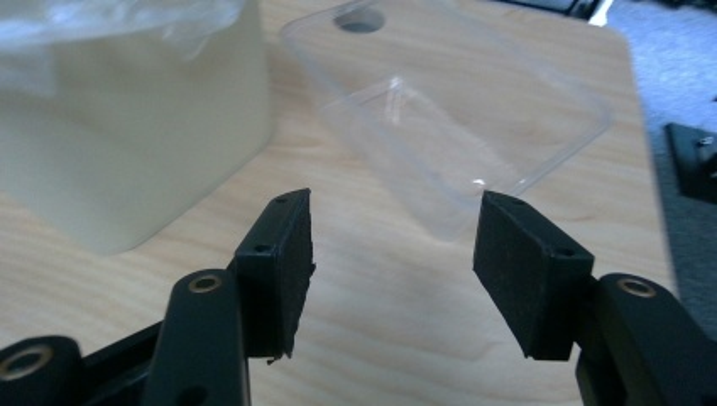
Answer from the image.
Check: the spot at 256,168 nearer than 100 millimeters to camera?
no
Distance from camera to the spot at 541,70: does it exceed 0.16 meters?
yes
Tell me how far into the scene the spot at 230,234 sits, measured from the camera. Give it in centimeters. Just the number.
21.2
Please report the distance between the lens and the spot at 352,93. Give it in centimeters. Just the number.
28.7
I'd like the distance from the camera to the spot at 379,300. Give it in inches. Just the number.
7.6
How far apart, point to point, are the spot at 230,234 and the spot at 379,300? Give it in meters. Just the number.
0.093
